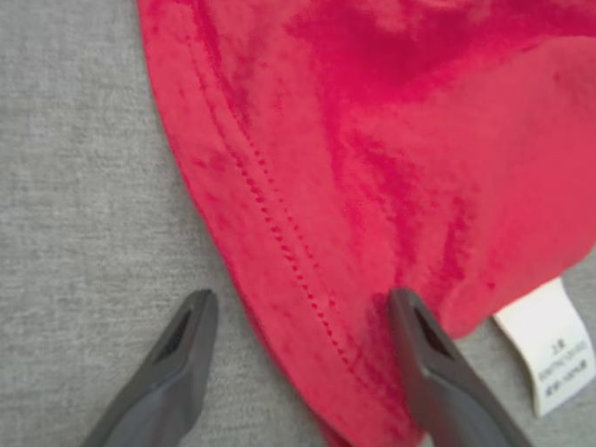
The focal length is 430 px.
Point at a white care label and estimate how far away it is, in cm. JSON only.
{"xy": [549, 344], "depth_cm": 11.4}
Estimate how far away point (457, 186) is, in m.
0.11
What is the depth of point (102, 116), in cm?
10.2
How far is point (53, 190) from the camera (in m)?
0.09
